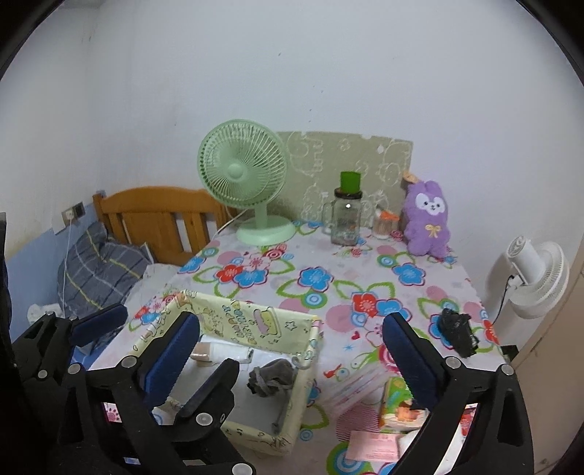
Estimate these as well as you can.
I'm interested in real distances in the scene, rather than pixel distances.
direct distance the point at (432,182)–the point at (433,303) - 37 cm
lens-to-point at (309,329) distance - 26 cm
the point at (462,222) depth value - 58 cm
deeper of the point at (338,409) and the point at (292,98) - the point at (292,98)
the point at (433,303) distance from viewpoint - 38 cm
